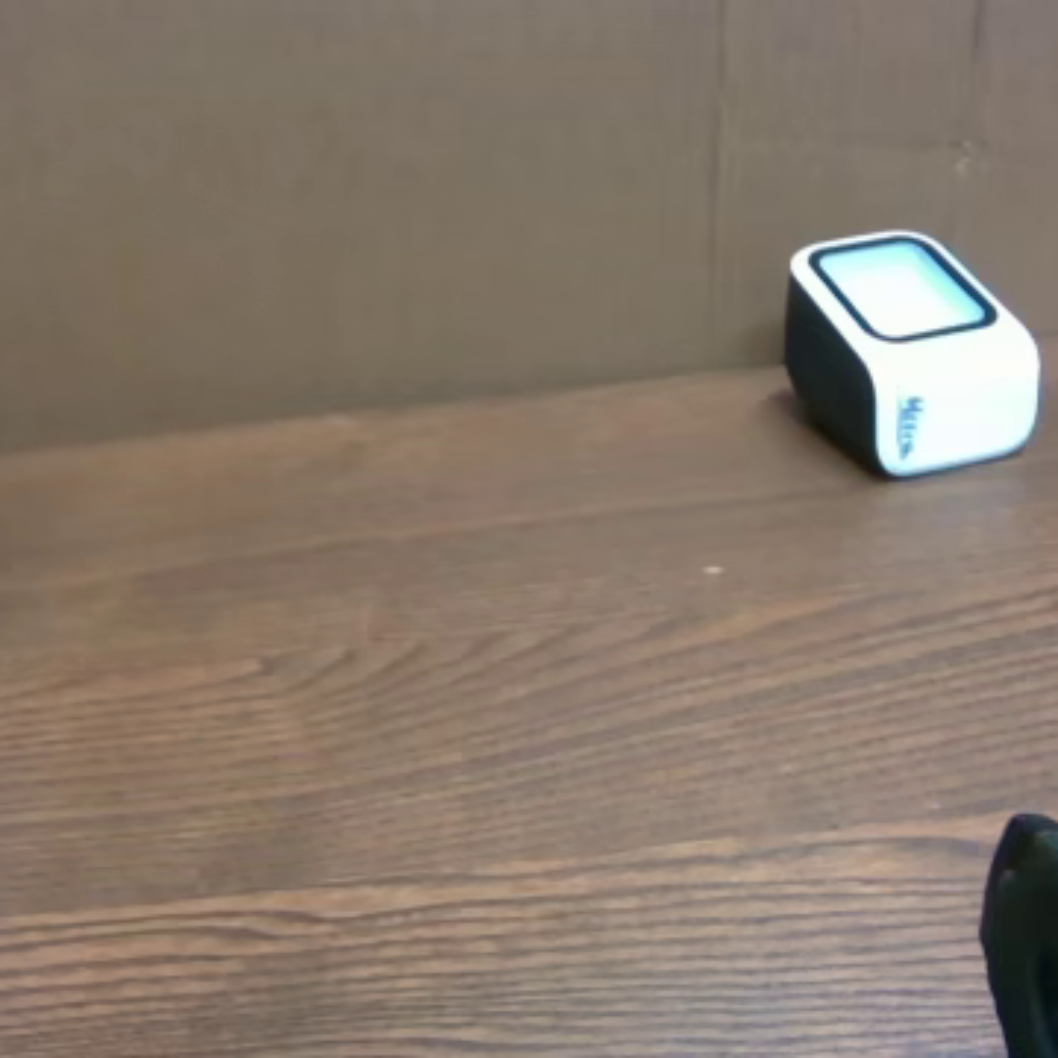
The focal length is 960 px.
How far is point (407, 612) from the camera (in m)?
0.43
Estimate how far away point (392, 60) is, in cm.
53.5
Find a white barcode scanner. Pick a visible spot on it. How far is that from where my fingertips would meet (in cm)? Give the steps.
Where the fingertips would meet: at (456, 870), depth ≈ 9.5 cm
White barcode scanner: at (915, 368), depth ≈ 45.5 cm
Ahead = object depth - fingertip depth = 45.5 - 9.5 = 36.0 cm
Right of the fingertips ≈ 21.6 cm
Down from the fingertips ≈ -11.2 cm
Distance = √(ahead² + right² + down²) = √(36.0² + 21.6² + (-11.2)²) = 43.5 cm
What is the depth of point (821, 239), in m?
0.58
